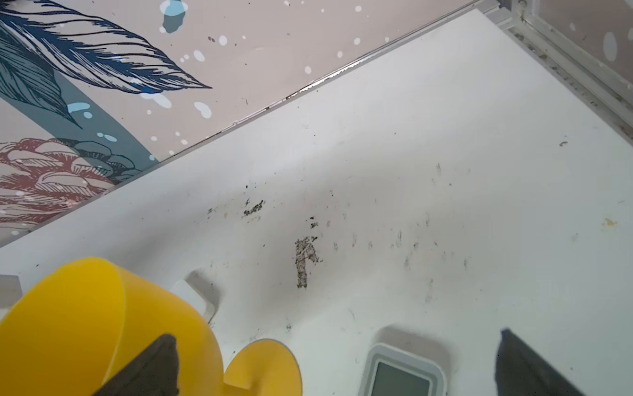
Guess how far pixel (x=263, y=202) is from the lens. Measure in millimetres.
I'd estimate 364 mm.

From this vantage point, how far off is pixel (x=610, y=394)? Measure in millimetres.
I'd estimate 180 mm.

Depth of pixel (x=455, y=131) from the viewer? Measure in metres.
About 0.302 m.

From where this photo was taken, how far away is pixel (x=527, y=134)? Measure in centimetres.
Approximately 26.9 cm.

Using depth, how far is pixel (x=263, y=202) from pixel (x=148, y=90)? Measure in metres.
I get 0.237 m.

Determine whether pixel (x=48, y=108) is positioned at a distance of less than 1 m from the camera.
Yep

